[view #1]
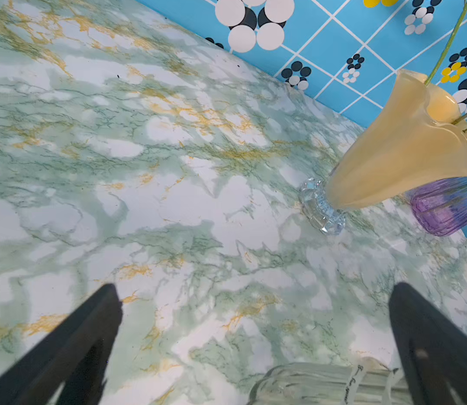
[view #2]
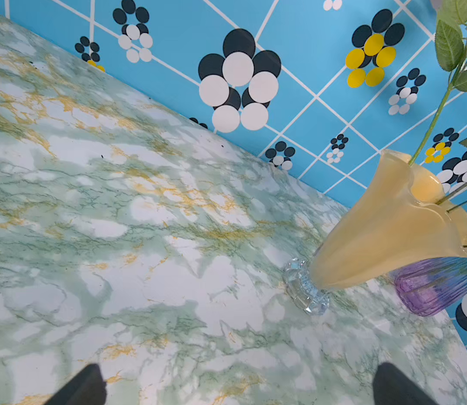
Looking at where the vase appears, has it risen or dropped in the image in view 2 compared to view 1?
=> dropped
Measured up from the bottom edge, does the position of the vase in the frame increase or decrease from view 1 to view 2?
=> decrease
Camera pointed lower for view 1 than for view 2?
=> yes
